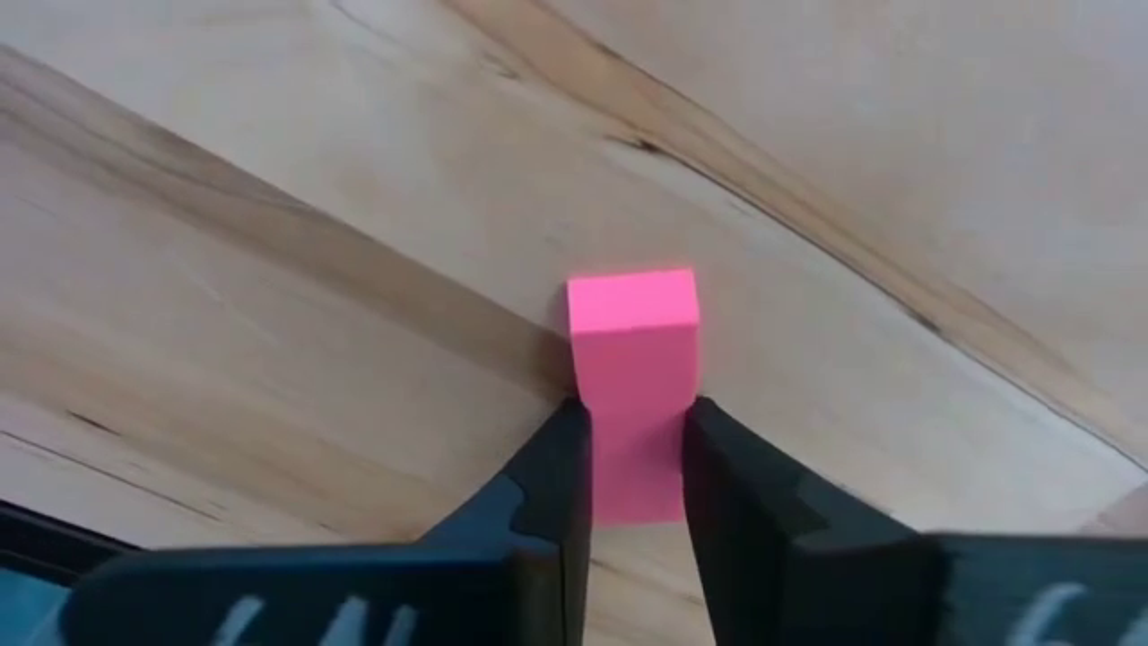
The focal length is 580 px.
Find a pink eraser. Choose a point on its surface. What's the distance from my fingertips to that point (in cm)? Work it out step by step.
Where the fingertips would meet: pixel (641, 423), depth ≈ 10.9 cm
Pink eraser: pixel (635, 313), depth ≈ 8.6 cm
Ahead = object depth − fingertip depth = 8.6 − 10.9 = -2.3 cm
Right of the fingertips ≈ -0.3 cm
Down from the fingertips ≈ -2.0 cm
Total distance = √(ahead² + right² + down²) = √((-2.3)² + (-0.3)² + (-2.0)²) = 3.1 cm
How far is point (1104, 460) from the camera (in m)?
0.105
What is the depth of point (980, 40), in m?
0.073
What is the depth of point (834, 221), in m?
0.084
